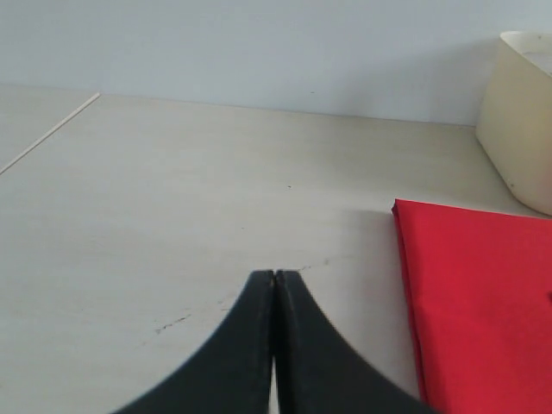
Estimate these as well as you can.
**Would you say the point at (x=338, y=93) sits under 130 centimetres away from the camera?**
yes

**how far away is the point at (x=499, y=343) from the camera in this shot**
28.4 centimetres

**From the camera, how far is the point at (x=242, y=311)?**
9.1 centimetres

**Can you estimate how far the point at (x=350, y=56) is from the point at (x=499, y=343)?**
41.4 centimetres

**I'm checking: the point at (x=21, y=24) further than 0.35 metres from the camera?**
yes

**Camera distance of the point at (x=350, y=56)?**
58.2 centimetres

